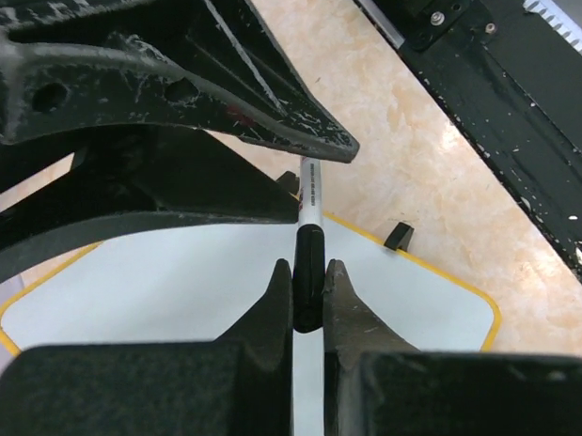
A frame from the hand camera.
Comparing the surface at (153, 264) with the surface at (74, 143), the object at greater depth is the surface at (153, 264).
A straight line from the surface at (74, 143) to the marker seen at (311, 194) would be eighty-seven millimetres long.
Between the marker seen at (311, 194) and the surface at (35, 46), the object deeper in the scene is the marker seen at (311, 194).
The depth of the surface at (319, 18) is four hundred eighty-four millimetres.
